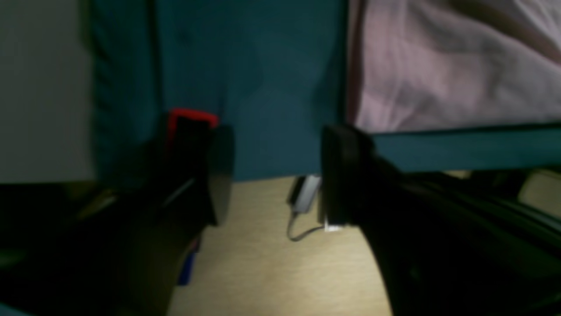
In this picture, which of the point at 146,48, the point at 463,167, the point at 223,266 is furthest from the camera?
the point at 223,266

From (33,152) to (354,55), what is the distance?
0.724ft

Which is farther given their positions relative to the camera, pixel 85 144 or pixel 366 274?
pixel 366 274

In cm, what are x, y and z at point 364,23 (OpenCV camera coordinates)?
(5.3, -9.1, 15.7)

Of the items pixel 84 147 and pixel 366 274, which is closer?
pixel 84 147

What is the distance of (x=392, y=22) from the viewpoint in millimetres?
161

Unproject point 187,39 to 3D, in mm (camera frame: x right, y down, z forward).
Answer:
(-62, -77, 150)

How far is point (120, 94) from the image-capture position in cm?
15.2

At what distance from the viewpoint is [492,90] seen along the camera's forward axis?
0.17 meters

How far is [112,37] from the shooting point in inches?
5.70

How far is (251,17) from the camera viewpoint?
0.498 feet

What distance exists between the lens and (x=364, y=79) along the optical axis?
0.16 metres

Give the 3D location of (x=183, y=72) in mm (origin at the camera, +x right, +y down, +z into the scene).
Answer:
(-66, -57, 154)

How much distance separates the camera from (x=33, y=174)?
6.12 inches

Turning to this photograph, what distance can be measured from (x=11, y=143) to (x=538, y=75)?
0.36 metres

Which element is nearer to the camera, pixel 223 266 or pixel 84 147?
pixel 84 147

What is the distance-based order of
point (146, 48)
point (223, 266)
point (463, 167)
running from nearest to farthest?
point (146, 48), point (463, 167), point (223, 266)

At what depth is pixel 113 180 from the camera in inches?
6.41

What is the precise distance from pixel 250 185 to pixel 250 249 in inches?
11.93

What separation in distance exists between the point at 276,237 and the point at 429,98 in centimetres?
100.9

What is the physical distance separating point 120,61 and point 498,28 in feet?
0.83

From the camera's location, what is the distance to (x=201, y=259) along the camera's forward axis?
105.6 cm

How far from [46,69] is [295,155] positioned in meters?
0.17
